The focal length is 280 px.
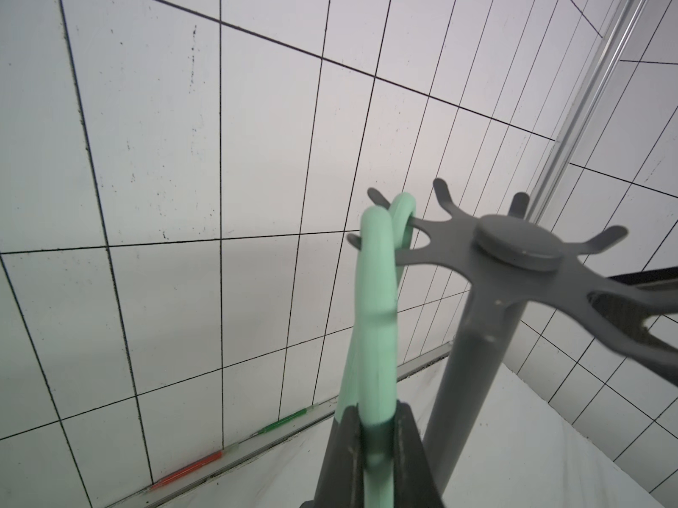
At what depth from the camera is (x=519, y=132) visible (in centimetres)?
42.3

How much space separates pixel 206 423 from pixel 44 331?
212mm

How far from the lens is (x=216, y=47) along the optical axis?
0.223 m

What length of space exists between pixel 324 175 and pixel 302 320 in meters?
0.192

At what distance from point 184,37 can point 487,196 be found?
44.4 centimetres

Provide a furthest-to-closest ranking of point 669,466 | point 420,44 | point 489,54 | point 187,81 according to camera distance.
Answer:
point 669,466 > point 489,54 > point 420,44 > point 187,81

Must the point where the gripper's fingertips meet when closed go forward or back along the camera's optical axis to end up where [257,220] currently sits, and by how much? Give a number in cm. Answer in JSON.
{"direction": "forward", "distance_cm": 21.0}

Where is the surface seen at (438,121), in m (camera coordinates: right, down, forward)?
(0.127, -0.156, 0.347)

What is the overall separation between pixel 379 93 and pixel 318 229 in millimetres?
152

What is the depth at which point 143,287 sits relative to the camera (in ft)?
0.939

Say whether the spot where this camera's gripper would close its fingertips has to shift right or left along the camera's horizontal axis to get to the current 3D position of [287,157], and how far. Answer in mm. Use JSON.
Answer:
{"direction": "left", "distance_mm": 61}

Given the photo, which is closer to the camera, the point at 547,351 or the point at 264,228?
the point at 264,228

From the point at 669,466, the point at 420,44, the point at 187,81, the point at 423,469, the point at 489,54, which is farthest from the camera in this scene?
the point at 669,466

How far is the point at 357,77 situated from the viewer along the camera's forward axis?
27.7 cm

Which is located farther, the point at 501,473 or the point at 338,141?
the point at 501,473

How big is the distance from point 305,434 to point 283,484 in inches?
2.50

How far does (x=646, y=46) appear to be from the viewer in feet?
1.251

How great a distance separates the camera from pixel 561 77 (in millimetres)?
407

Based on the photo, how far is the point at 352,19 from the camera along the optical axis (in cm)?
25.1

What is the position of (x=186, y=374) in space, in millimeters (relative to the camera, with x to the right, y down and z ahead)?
(-171, 130, 355)

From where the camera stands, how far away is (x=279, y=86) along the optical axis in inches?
9.95

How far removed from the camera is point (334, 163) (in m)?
0.311

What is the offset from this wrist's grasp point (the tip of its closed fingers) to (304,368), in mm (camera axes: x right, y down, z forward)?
(-63, 116, 359)

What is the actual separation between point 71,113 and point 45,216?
0.072 meters

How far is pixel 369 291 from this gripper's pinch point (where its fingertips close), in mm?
43

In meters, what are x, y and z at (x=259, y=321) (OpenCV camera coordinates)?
(-0.095, 0.079, 0.369)

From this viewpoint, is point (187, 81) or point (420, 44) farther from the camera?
point (420, 44)
